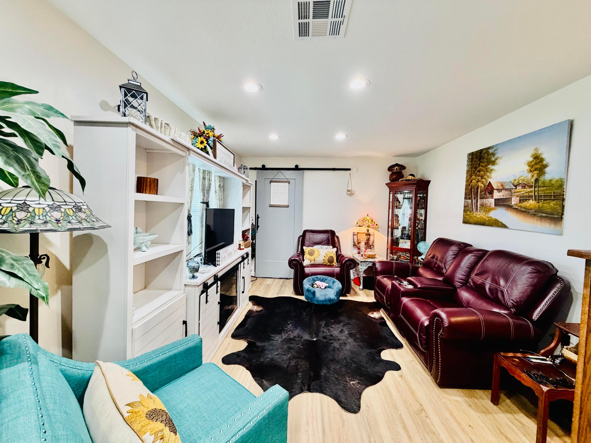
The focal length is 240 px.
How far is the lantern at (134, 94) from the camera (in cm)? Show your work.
Edges: (133, 70), (133, 118)
Physical size ≈ 28.0 cm
Apparent size = 118 − 70 = 48 px
Distance from the camera = focal length × physical size / apparent size = 240 × 28.0 / 48 = 140.0 cm
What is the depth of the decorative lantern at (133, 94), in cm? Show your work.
Edges: (133, 70), (132, 117)
Physical size ≈ 27.7 cm
Apparent size = √((133 − 132)² + (117 − 70)²) = 47 px
Distance from the camera = focal length × physical size / apparent size = 240 × 27.7 / 47 = 141.4 cm
